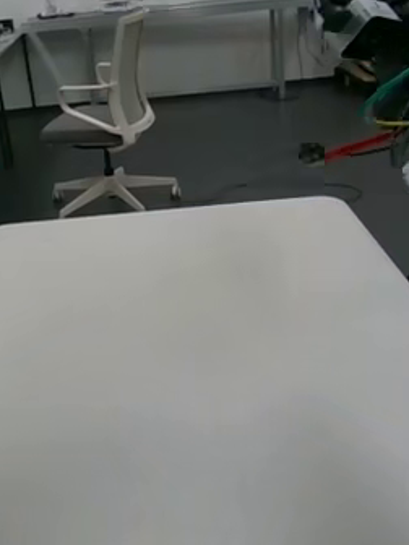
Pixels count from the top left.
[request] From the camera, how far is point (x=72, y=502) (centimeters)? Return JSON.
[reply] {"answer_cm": 65.0}
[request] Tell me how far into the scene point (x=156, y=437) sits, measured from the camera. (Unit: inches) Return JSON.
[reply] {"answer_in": 28.5}
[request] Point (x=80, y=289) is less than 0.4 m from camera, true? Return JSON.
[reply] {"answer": false}
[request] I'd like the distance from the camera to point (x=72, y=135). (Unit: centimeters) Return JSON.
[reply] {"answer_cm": 275.9}
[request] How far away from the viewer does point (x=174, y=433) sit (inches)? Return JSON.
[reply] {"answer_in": 28.7}
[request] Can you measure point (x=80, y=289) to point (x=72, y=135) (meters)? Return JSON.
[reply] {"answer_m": 1.885}
